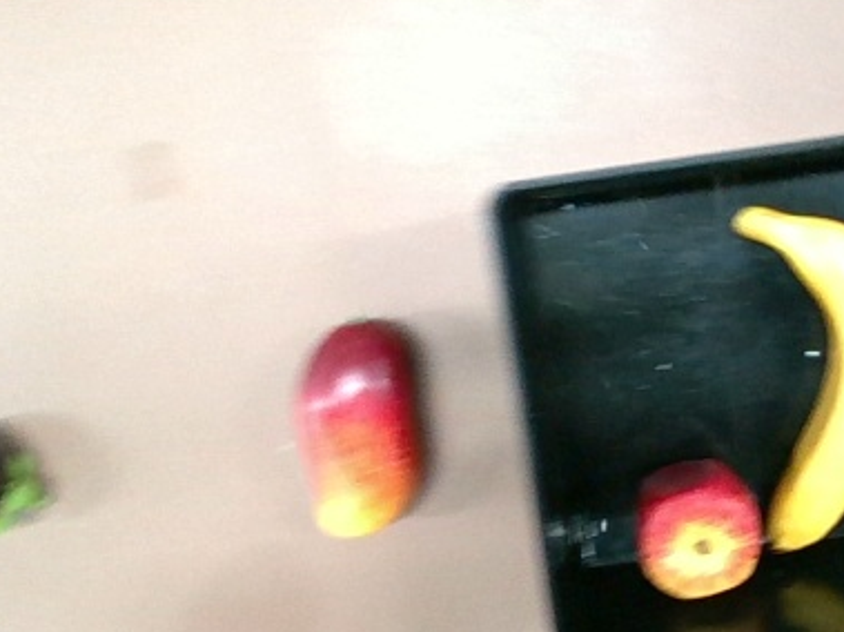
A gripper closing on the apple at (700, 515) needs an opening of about 6.5 centimetres.
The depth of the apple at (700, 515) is 44.5 centimetres.
